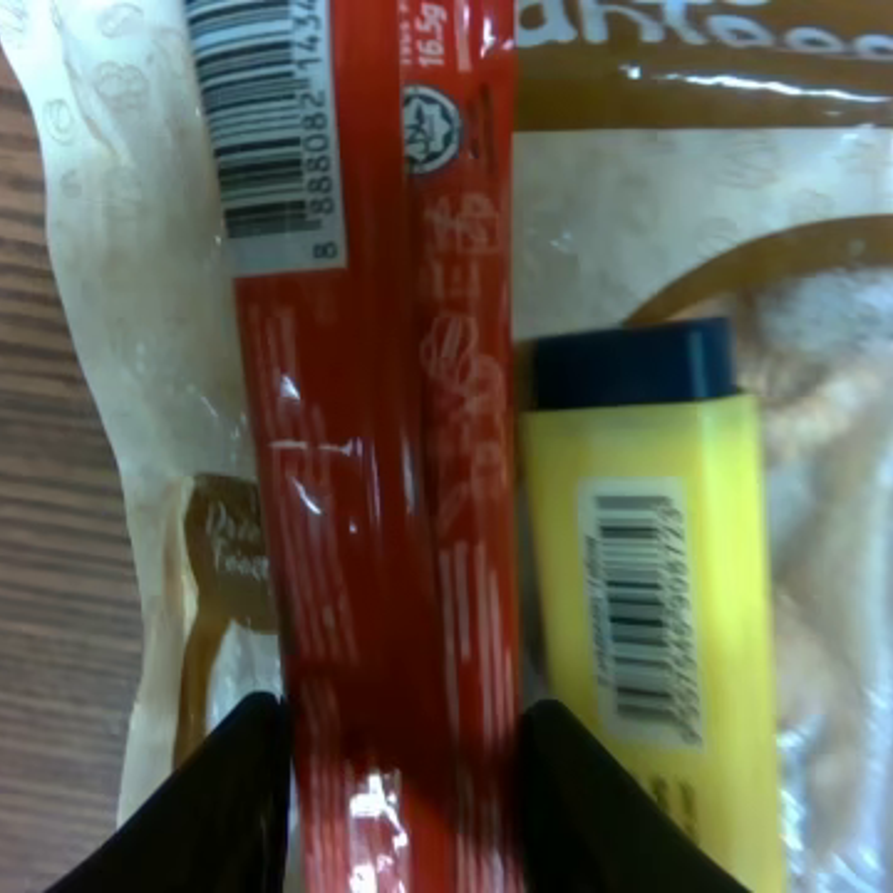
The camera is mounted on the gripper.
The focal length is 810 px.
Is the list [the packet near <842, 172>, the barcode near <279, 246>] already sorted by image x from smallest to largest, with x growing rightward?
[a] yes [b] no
b
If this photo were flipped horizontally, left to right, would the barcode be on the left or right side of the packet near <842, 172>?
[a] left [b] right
b
